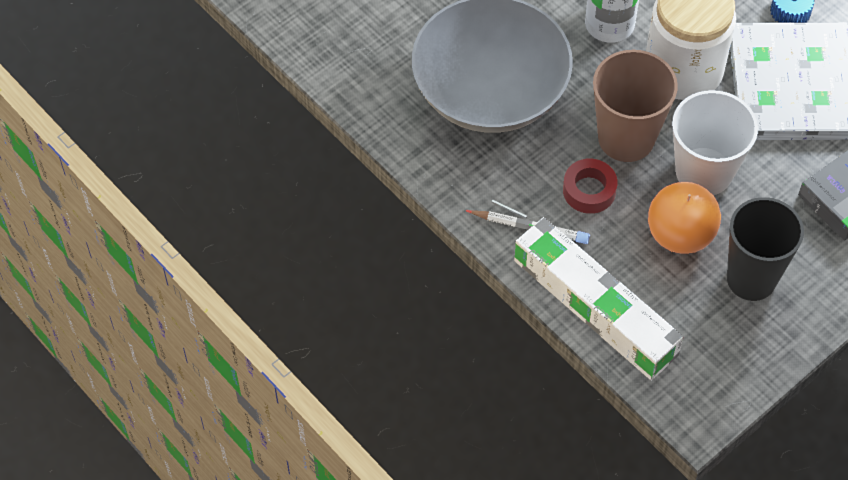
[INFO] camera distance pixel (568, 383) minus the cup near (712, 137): 0.55 m
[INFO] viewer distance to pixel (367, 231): 2.60 m
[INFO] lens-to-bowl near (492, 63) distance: 2.00 m
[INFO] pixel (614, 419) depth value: 2.45 m
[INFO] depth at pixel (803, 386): 1.83 m
